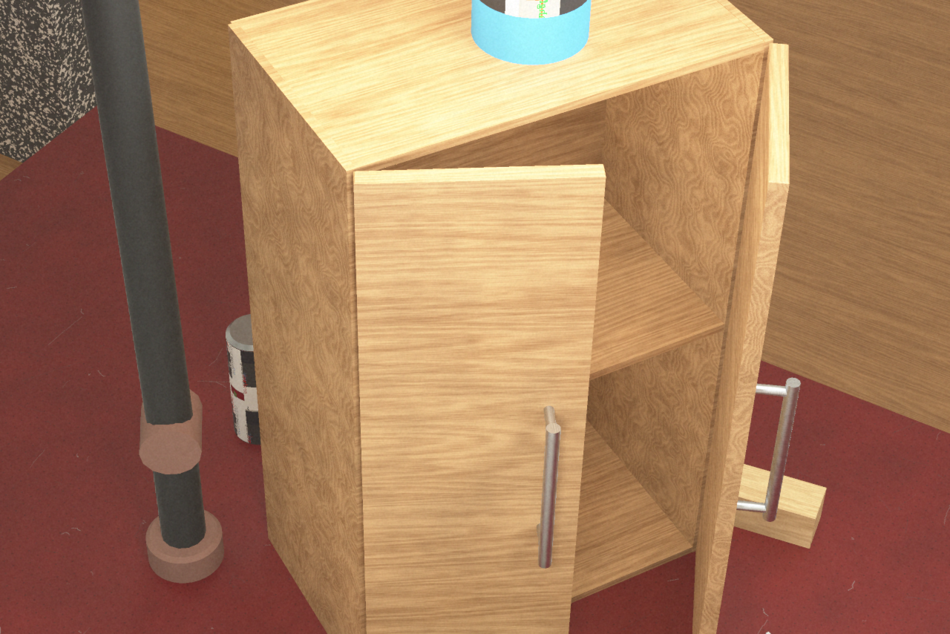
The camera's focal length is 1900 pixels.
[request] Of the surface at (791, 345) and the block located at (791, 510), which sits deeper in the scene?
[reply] the surface at (791, 345)
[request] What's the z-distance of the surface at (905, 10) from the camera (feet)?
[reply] 13.1 feet
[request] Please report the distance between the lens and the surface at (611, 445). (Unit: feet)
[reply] 6.1 feet
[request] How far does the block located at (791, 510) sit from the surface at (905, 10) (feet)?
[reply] 8.0 feet
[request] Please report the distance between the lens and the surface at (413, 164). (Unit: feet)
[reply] 5.2 feet
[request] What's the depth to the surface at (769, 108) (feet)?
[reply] 4.4 feet
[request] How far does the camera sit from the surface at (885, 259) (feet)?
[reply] 11.1 feet
